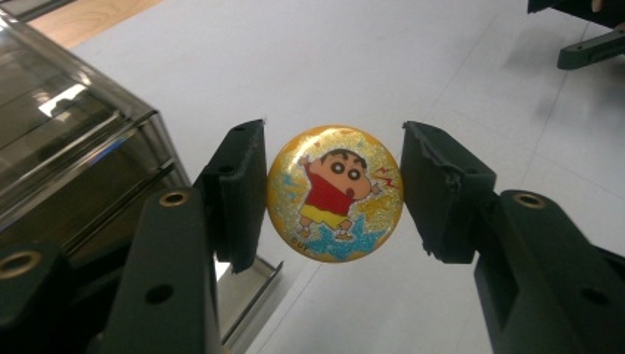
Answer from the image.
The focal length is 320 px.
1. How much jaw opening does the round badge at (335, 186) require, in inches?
1.5
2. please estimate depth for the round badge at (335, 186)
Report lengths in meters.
0.090
